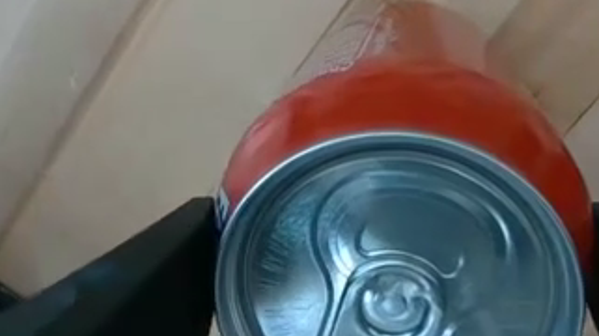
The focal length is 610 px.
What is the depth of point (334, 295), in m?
0.09
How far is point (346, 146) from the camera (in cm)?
8.1
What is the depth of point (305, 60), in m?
0.20
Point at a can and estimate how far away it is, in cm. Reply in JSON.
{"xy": [407, 224], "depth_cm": 8.7}
